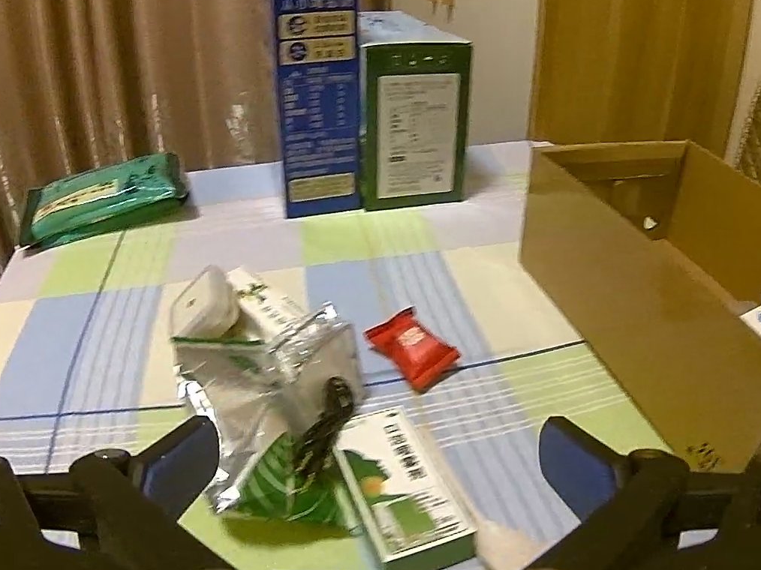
Is the green carton located at 416,117 farther from the camera than the open cardboard box located at 648,289, or is it the other way around?
Answer: green carton
Is the red snack packet located at 413,349 farther from the camera than the green-and-white box located at 412,496, or is it the other way around?
Answer: red snack packet
Is the silver foil pouch located at 266,379 farther from the camera than the blue carton located at 320,98, or is it the other way around?
Answer: blue carton
Is the green wipes pack located at 108,196 farther from the camera than the white charger located at 206,301, or is it the other way around?
Answer: green wipes pack
